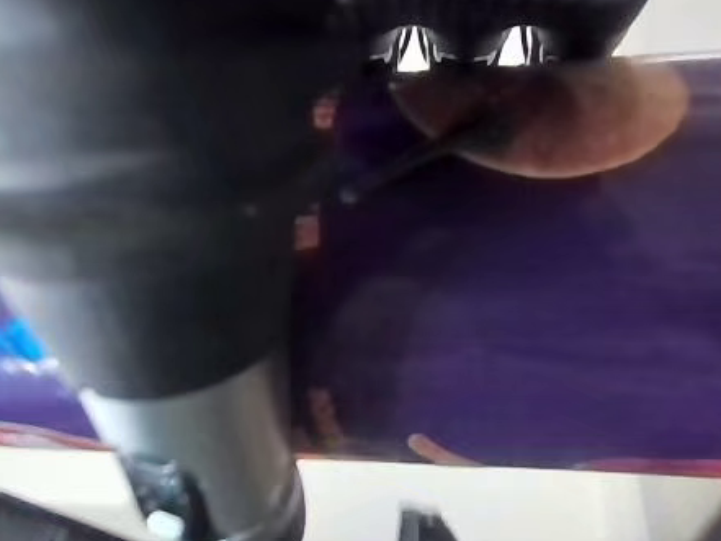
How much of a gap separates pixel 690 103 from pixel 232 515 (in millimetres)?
91

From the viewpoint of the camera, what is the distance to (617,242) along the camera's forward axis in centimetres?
6.8

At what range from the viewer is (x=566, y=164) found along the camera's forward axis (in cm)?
6.9

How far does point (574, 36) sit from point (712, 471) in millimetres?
72

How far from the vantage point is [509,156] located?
7.1 cm

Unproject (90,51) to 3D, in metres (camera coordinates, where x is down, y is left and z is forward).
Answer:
(-0.019, 0.023, 0.043)

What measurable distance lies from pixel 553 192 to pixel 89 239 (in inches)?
2.32

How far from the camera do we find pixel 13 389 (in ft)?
0.29

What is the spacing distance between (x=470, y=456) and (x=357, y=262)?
0.04 metres

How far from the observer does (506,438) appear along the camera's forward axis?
76mm

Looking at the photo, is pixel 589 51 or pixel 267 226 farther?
pixel 589 51

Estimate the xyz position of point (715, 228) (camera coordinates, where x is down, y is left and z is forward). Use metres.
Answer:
(-0.006, -0.049, 0.066)

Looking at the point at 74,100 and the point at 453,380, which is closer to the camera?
the point at 74,100

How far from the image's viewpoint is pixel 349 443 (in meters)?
0.08

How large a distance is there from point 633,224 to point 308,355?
0.169 ft

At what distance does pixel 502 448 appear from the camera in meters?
0.08

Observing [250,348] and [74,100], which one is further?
[250,348]

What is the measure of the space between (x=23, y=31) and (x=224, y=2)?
17 millimetres

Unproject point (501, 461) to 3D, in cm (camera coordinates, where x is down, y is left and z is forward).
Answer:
(3.1, -2.2, 7.8)

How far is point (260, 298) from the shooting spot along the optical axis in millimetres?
66

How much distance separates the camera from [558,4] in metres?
0.07
